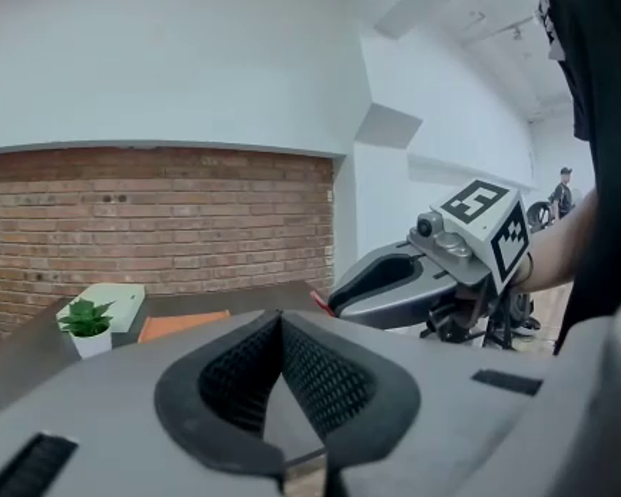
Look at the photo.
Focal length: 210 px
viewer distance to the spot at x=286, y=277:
1.17 m.
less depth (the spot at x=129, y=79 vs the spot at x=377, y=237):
The spot at x=129, y=79.
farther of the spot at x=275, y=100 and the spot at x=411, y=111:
The spot at x=411, y=111.
